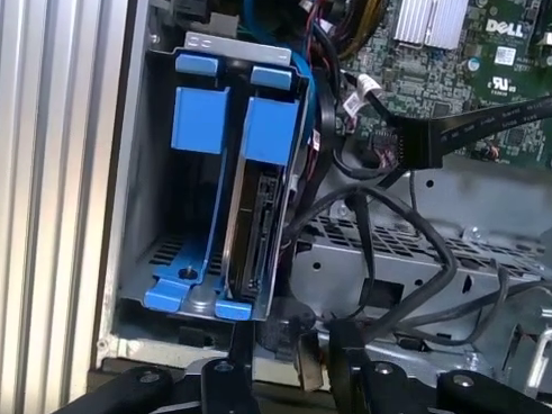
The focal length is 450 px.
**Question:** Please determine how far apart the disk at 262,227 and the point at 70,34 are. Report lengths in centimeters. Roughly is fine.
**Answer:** 24 centimeters

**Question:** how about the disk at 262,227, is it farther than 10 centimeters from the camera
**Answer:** yes

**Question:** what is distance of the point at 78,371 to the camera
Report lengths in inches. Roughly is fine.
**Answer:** 8 inches

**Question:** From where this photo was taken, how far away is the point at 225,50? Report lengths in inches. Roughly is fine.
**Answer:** 7 inches

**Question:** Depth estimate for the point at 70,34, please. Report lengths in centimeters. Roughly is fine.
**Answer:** 32 centimeters

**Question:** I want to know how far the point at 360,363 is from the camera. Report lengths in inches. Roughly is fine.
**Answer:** 5 inches

